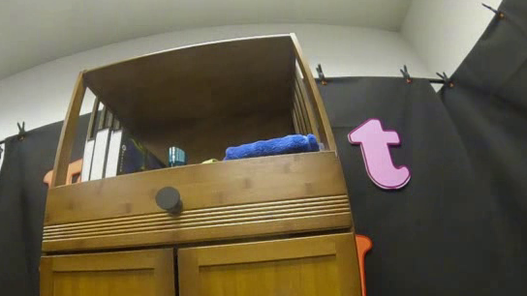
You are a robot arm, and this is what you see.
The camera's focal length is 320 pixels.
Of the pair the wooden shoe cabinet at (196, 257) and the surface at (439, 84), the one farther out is the surface at (439, 84).
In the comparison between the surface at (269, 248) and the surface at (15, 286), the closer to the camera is the surface at (269, 248).
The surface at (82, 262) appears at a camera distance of 44.0cm.
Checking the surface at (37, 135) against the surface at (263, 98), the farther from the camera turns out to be the surface at (37, 135).
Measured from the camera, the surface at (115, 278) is 42.8cm away.
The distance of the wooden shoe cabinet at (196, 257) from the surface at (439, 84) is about 146.9cm.
